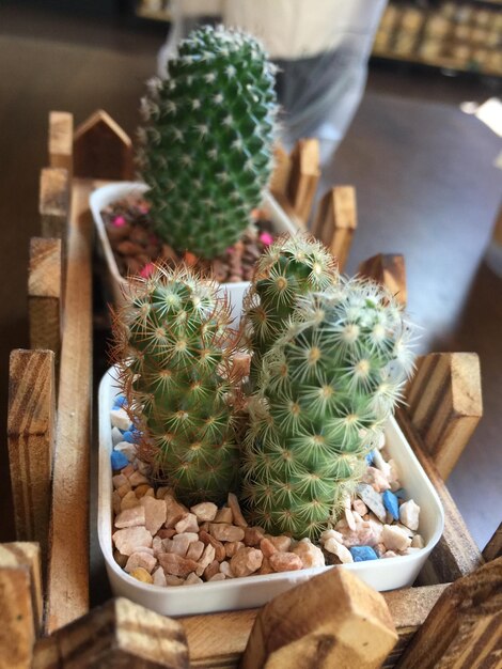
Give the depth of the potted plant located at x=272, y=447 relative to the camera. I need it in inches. 7.6
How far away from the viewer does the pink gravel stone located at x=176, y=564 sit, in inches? 8.0
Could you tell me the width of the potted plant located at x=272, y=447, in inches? 2.6
